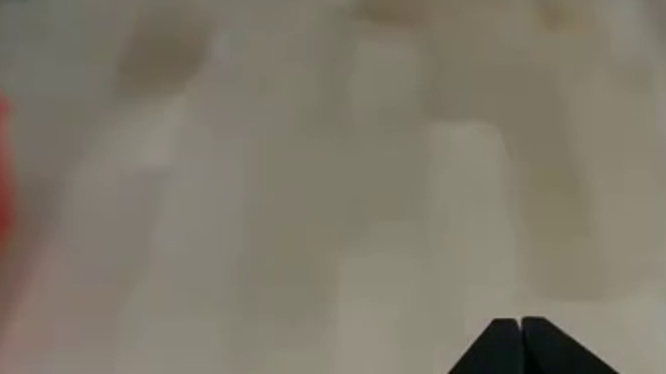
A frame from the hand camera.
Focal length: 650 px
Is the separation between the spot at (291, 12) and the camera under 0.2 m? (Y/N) N
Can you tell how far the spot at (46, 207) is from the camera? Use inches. About 13 in
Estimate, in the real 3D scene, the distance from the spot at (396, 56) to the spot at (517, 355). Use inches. About 15 in
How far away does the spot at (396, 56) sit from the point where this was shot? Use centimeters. About 44 cm
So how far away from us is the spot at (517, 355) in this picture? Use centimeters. About 8 cm
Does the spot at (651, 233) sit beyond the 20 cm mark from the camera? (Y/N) Y
